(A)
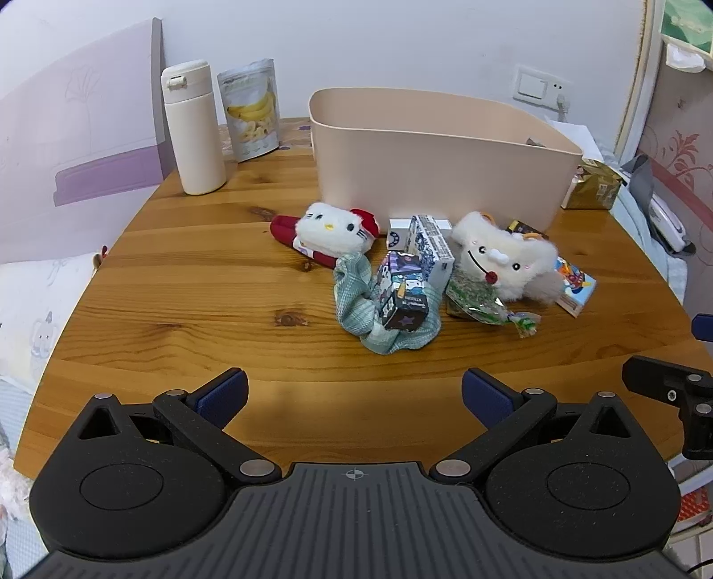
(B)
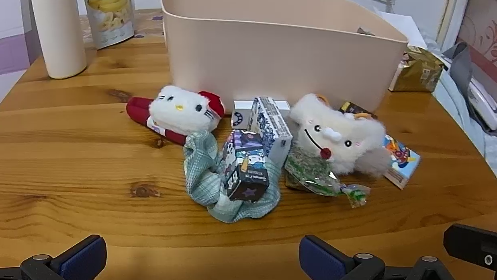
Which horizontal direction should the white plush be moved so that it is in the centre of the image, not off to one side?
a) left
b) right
a)
